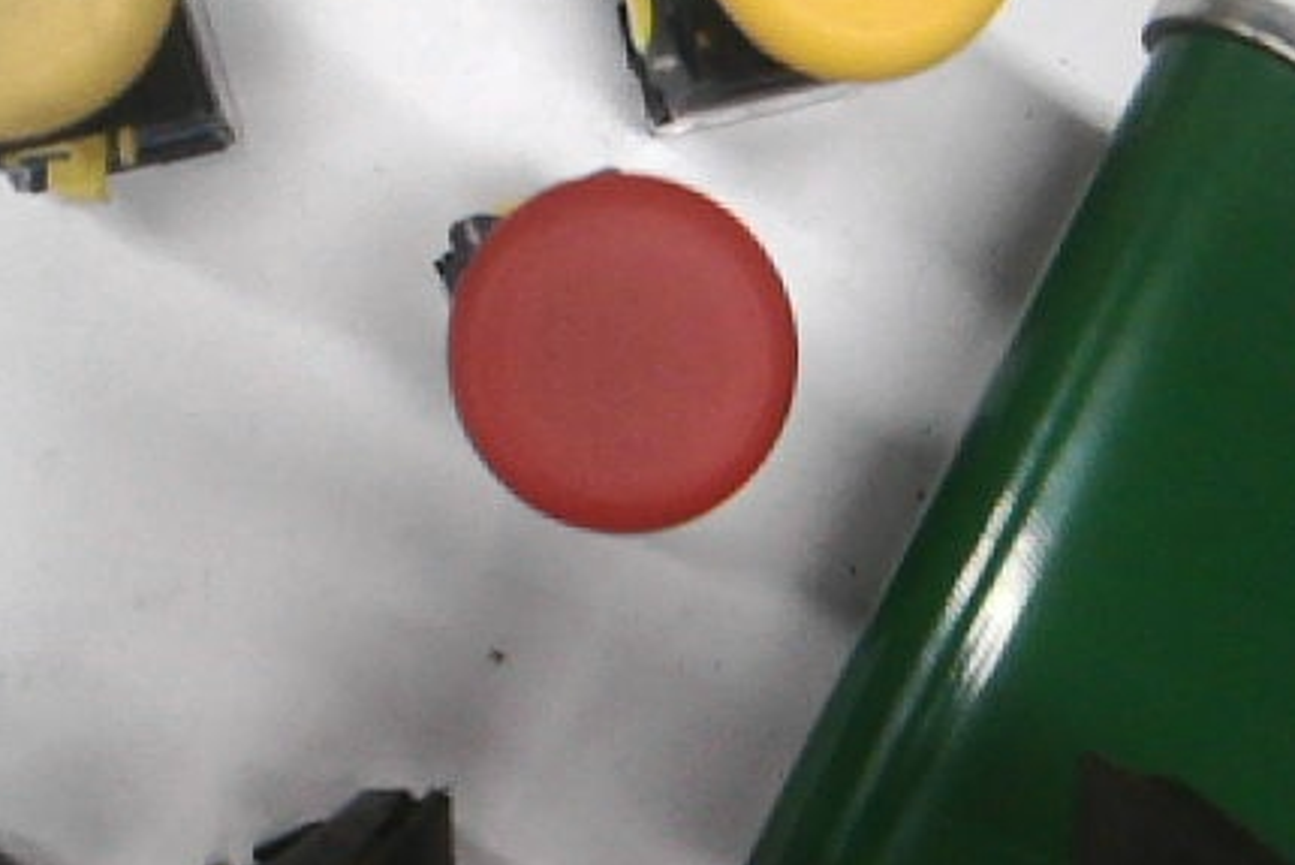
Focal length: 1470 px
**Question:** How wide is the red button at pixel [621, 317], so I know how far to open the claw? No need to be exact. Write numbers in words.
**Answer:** Four centimetres

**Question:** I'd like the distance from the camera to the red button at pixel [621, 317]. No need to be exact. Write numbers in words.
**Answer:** Sixteen centimetres

